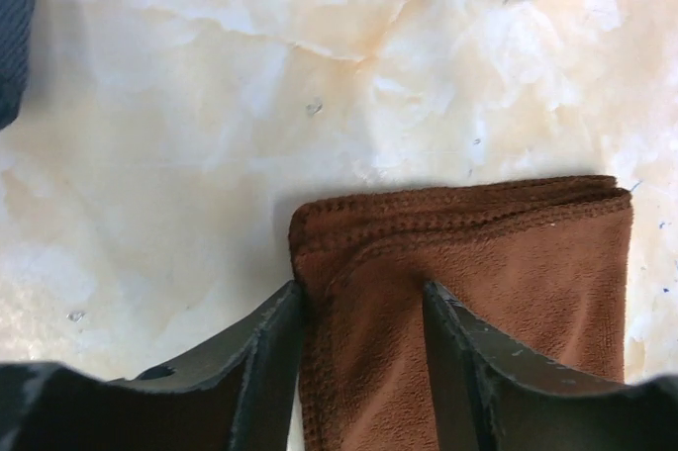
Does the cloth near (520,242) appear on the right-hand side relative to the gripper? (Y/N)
Y
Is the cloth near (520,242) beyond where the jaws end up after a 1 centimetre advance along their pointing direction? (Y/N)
Y
